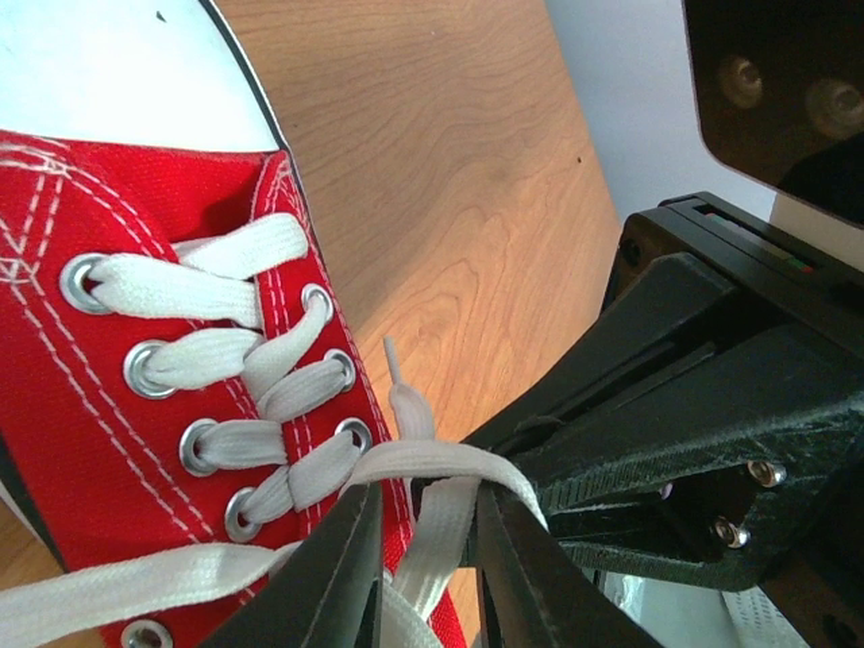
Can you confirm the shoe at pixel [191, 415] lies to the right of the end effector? No
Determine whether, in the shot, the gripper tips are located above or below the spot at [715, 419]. Below
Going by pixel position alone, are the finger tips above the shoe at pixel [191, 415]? No
